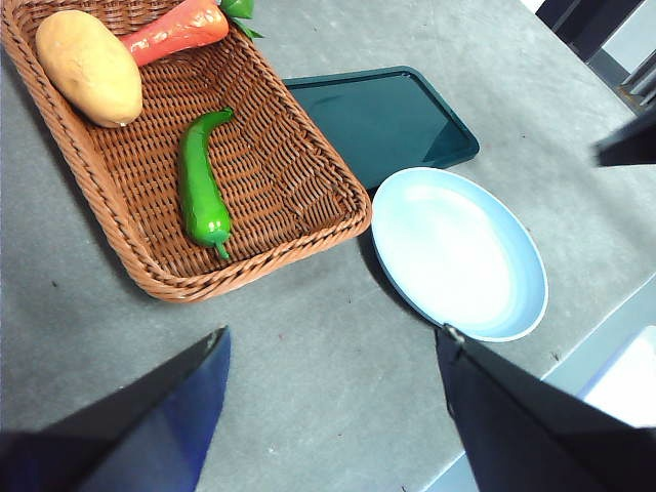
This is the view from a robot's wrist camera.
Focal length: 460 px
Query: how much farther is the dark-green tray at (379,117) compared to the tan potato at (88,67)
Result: By about 0.216 meters.
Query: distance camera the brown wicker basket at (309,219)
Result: It's about 0.403 meters away.
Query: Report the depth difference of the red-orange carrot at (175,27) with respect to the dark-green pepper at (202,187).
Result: Roughly 0.055 meters farther from the camera.
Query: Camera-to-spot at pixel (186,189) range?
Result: Its depth is about 0.351 meters.
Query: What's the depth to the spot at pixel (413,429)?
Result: The depth is 0.356 meters.
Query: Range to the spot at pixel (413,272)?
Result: Its depth is about 0.443 meters.
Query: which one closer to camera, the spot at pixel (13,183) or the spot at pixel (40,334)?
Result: The nearer one is the spot at pixel (40,334).
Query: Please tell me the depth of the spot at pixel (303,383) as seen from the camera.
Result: I'd say 0.342 meters.
